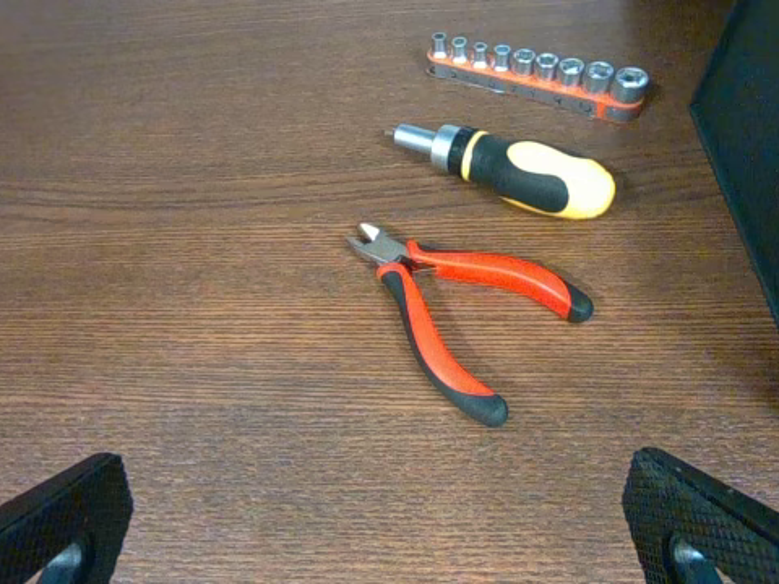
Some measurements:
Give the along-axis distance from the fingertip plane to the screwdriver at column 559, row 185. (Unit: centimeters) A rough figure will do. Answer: Approx. 15 cm.
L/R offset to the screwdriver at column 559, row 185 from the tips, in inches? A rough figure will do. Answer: Probably 3 in to the right.
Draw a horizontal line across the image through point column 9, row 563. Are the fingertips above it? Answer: Yes.
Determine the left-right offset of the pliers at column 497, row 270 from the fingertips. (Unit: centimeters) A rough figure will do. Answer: Maybe 5 cm to the right.
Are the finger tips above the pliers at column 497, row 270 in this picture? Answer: No.
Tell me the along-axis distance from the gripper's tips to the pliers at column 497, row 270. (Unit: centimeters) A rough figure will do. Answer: 13 cm or so.
